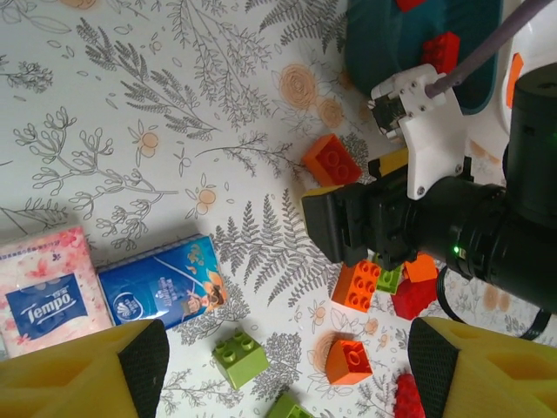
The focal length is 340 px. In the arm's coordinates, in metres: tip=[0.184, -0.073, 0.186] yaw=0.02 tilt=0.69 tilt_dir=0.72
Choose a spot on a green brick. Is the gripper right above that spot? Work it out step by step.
Green brick: at (240, 357)
Spot straight below the gripper: (164, 258)
Error right in the picture ≈ 0.052 m
Error up in the picture ≈ -0.078 m
Picture right, in the arm's axes = (cos(yaw), sin(yaw)) = (cos(0.02), sin(0.02)) = (1.000, 0.020)
Picture up, in the arm's axes = (-sin(yaw), cos(yaw)) = (-0.020, 1.000)
Move = error right * picture right + error up * picture up = 0.052 * (1.000, 0.020) + (-0.078) * (-0.020, 1.000) = (0.054, -0.077) m
Goal = tip + move = (0.184, -0.073) + (0.054, -0.077) = (0.238, -0.150) m
Distance to move = sqrt(0.054^2 + (-0.077)^2) = 0.094 m
Lined up (within 0.02 m)? 0.094 >= 0.02, so no
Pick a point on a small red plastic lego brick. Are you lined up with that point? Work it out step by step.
Small red plastic lego brick: at (327, 160)
Spot straight below the gripper: (164, 258)
Error right in the picture ≈ 0.139 m
Error up in the picture ≈ 0.070 m
Picture right, in the arm's axes = (cos(yaw), sin(yaw)) = (cos(0.02), sin(0.02)) = (1.000, 0.020)
Picture up, in the arm's axes = (-sin(yaw), cos(yaw)) = (-0.020, 1.000)
Move = error right * picture right + error up * picture up = 0.139 * (1.000, 0.020) + 0.070 * (-0.020, 1.000) = (0.138, 0.073) m
Goal = tip + move = (0.184, -0.073) + (0.138, 0.073) = (0.322, 0.000) m
Distance to move = sqrt(0.138^2 + 0.073^2) = 0.156 m
Lined up (within 0.02 m)? 0.156 >= 0.02, so no
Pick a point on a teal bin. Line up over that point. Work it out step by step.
Teal bin: at (385, 38)
Spot straight below the gripper: (164, 258)
Error right in the picture ≈ 0.161 m
Error up in the picture ≈ 0.162 m
Picture right, in the arm's axes = (cos(yaw), sin(yaw)) = (cos(0.02), sin(0.02)) = (1.000, 0.020)
Picture up, in the arm's axes = (-sin(yaw), cos(yaw)) = (-0.020, 1.000)
Move = error right * picture right + error up * picture up = 0.161 * (1.000, 0.020) + 0.162 * (-0.020, 1.000) = (0.158, 0.165) m
Goal = tip + move = (0.184, -0.073) + (0.158, 0.165) = (0.342, 0.092) m
Distance to move = sqrt(0.158^2 + 0.165^2) = 0.228 m
Lined up already (within 0.02 m)? 0.228 >= 0.02, so no
